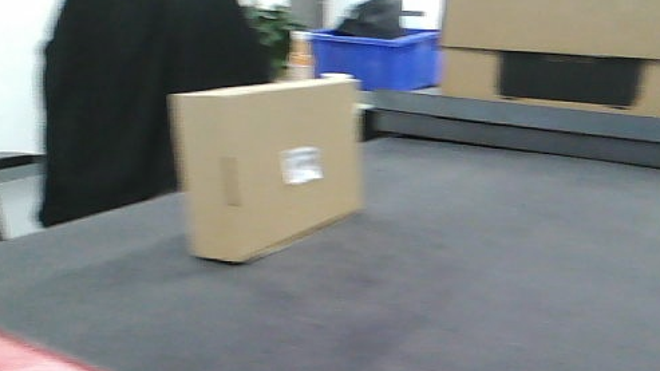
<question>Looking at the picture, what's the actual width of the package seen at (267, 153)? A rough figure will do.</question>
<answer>about 15cm</answer>
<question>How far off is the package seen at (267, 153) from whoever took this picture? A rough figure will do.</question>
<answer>about 60cm</answer>
